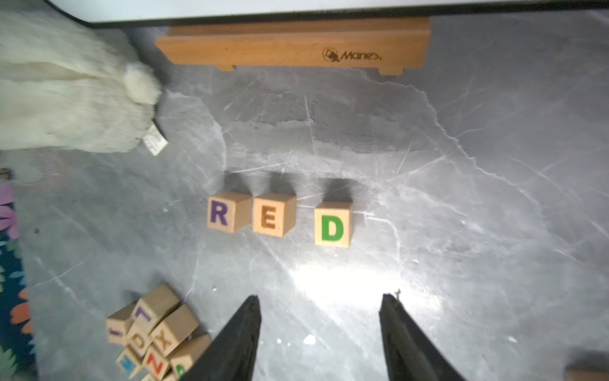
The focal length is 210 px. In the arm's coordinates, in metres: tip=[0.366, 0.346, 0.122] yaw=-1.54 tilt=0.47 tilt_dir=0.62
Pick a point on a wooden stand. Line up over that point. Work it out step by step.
Wooden stand: at (293, 43)
Where the gripper would land: (341, 246)
Error right in the picture ≈ -0.029 m
Error up in the picture ≈ 0.134 m
Picture right, in the arm's axes = (cos(yaw), sin(yaw)) = (cos(-1.54), sin(-1.54)) = (0.031, -1.000)
Picture up, in the arm's axes = (-sin(yaw), cos(yaw)) = (1.000, 0.031)
Move = error right · picture right + error up · picture up = -0.029 · (0.031, -1.000) + 0.134 · (1.000, 0.031) = (0.133, 0.033) m
New position = tip + move = (0.366, 0.346) + (0.133, 0.033) = (0.499, 0.379) m
Length of the move = √(0.133² + 0.033²) = 0.137 m
Lined up to begin with (within 0.02 m)? 0.137 ≥ 0.02, so no
